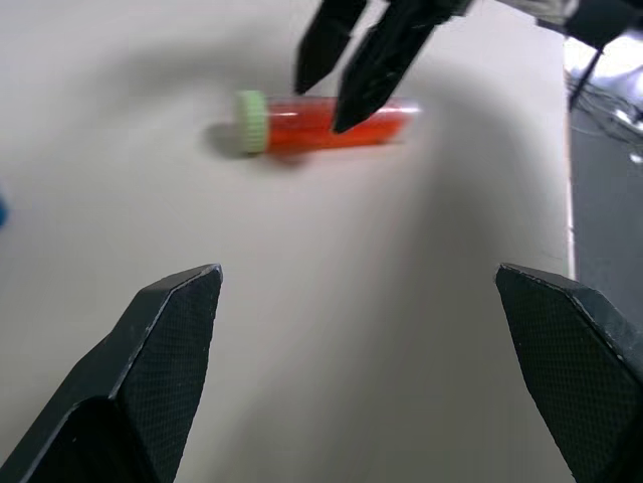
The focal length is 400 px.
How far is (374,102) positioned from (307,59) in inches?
2.95

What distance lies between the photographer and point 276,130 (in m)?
0.217

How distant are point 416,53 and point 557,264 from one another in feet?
0.429

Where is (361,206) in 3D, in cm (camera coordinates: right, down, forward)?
(2.1, -1.9, 21.1)

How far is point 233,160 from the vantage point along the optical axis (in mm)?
218

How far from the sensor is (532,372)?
0.275 ft

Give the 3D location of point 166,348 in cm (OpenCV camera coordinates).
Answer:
(-2.7, 1.8, 6.8)

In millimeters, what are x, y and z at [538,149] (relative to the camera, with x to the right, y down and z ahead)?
(154, -66, 281)

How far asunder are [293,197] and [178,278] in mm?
129

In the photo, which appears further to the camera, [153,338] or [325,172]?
[325,172]

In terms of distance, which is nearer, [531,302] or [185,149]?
[531,302]

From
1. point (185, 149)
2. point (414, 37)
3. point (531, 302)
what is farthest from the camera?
point (185, 149)

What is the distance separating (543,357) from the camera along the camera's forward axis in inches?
3.13

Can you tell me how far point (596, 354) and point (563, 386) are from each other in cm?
1.2

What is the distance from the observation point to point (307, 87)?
0.253 m

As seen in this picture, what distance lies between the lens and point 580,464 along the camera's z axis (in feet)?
0.221

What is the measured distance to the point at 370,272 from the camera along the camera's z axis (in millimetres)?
183

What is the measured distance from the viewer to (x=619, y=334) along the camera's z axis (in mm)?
63

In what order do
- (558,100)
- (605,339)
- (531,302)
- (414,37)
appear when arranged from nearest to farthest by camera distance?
(605,339), (531,302), (414,37), (558,100)

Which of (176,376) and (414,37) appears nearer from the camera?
(176,376)

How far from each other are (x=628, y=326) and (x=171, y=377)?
7.7 cm

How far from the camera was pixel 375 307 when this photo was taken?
0.170 metres
